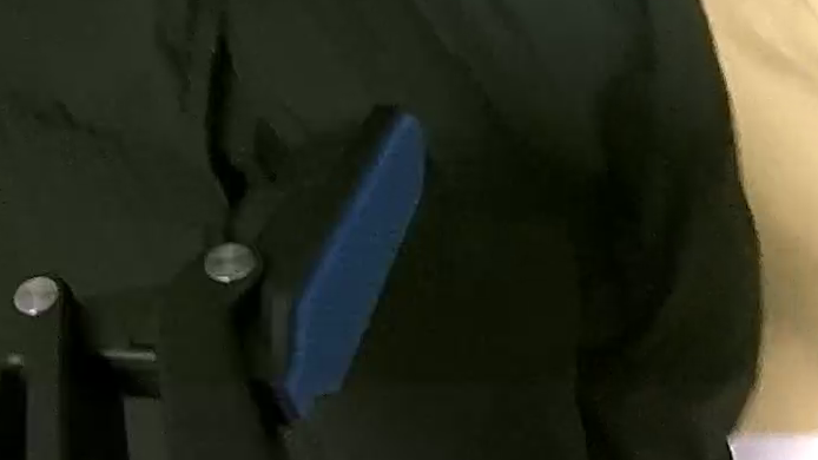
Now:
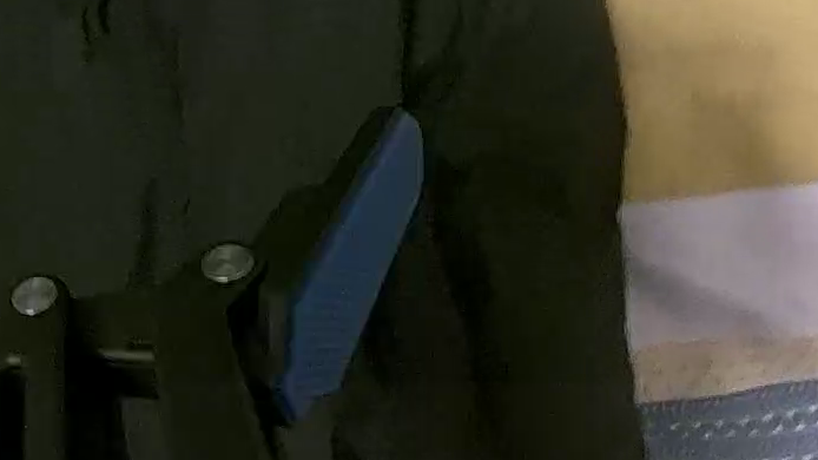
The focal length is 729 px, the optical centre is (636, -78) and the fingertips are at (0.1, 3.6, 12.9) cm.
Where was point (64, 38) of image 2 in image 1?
[186, 250]
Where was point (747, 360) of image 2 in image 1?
out of view
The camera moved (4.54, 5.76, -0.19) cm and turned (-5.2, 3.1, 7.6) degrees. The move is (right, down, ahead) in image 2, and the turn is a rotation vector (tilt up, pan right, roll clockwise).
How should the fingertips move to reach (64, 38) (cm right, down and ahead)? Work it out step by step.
Same point in image 1: (186, 250)
Lens distortion: too large to triangulate
Depth by eye ≈ 16.1 cm
Right of the camera ≈ -16.6 cm
Down from the camera ≈ 3.4 cm
Offset = (right, down, depth) − fingertips = (-16.6, 3.4, 16.1) − (0.1, 3.6, 12.9) = (-16.7, -0.2, 3.2) cm
Would the fingertips close on that exact spot? no
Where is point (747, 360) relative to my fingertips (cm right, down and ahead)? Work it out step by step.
Same point in image 1: out of view, so can't triangulate
Depth by eye ≈ 19.8 cm
Right of the camera ≈ 3.5 cm
Down from the camera ≈ 13.8 cm
Offset = (right, down, depth) − fingertips = (3.5, 13.8, 19.8) − (0.1, 3.6, 12.9) = (3.4, 10.2, 6.9) cm
Would the fingertips close on that exact spot? no
